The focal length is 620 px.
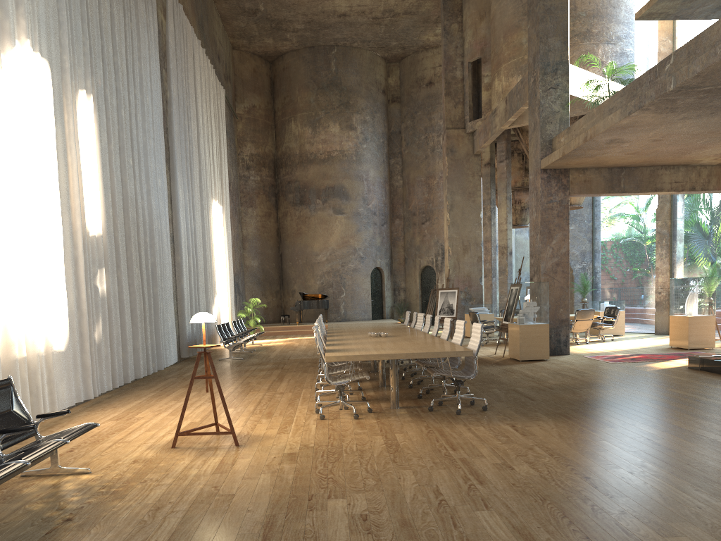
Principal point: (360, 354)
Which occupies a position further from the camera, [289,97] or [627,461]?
[289,97]

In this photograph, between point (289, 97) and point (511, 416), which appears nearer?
point (511, 416)

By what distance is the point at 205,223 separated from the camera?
17.3 meters

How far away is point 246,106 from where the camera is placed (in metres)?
25.7

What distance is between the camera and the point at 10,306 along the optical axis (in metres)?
6.51

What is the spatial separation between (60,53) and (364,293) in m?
18.7

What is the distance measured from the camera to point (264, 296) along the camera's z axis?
2668cm

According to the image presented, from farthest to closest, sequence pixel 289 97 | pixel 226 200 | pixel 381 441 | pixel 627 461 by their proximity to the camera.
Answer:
1. pixel 289 97
2. pixel 226 200
3. pixel 381 441
4. pixel 627 461

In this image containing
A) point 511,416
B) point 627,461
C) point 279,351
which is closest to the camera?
point 627,461

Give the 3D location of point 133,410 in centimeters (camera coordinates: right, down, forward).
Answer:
(-297, 73, 810)

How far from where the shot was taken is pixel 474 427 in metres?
6.39

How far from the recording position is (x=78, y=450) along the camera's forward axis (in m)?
5.96

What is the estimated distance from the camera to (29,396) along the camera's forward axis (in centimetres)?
701

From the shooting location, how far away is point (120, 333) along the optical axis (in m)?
9.91

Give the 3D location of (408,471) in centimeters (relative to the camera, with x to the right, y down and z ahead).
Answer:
(37, 92, 487)

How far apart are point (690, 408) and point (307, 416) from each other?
434cm

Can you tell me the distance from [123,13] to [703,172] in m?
11.6

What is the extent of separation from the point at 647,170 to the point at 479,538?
11.7 metres

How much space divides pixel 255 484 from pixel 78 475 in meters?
1.57

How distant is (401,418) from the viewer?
6994mm

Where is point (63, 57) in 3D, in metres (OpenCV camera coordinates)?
(-3.95, -3.94, 8.22)

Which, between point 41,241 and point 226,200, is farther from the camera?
point 226,200

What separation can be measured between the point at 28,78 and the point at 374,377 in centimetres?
637
